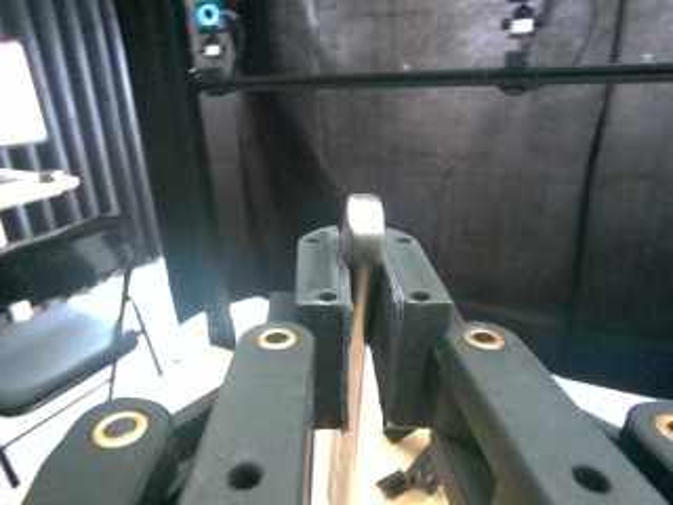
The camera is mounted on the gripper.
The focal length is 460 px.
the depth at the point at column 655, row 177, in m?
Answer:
1.07 m.
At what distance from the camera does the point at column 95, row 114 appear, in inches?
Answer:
88 in.
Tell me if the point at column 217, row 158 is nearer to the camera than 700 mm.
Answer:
No.
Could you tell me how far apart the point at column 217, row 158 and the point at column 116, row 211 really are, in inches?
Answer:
47 in.
